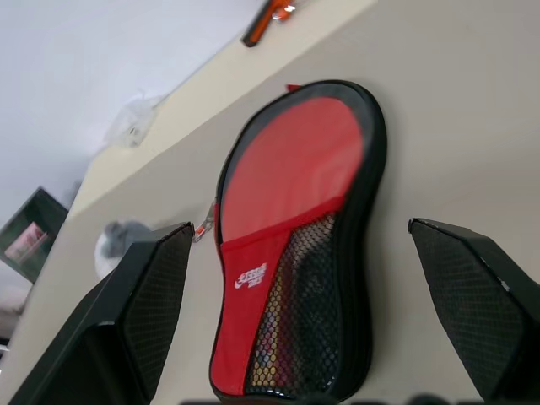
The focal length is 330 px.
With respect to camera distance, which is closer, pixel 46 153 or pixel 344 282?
pixel 344 282

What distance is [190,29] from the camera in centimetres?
57.8

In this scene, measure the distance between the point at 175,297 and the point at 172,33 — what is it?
0.616 m

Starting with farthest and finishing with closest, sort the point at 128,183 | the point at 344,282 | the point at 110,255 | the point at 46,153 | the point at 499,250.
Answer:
the point at 46,153, the point at 128,183, the point at 110,255, the point at 344,282, the point at 499,250

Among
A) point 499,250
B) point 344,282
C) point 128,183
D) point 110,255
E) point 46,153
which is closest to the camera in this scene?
point 499,250

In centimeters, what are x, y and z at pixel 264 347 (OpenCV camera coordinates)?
(-0.1, 8.9, 20.6)

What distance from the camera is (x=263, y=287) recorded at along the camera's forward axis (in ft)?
0.752

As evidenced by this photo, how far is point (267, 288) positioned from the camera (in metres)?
0.226

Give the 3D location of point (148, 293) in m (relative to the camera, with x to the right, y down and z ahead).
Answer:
(-0.025, 0.019, 0.069)

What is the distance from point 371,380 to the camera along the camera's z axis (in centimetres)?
17.8

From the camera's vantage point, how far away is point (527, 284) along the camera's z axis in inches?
2.56

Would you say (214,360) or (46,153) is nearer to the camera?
(214,360)

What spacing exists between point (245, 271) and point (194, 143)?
0.920 ft

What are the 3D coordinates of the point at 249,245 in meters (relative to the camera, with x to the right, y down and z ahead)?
(-0.014, 0.033, 0.264)

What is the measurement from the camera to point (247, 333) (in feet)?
0.723

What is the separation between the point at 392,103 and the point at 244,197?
0.150 meters

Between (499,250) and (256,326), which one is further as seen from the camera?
(256,326)

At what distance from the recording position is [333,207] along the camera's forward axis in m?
0.222

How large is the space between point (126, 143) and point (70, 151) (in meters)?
0.233

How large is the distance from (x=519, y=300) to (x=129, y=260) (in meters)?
0.079

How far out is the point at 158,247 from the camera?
7.8 cm

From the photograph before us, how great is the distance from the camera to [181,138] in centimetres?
52.1

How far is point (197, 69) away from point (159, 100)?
107mm
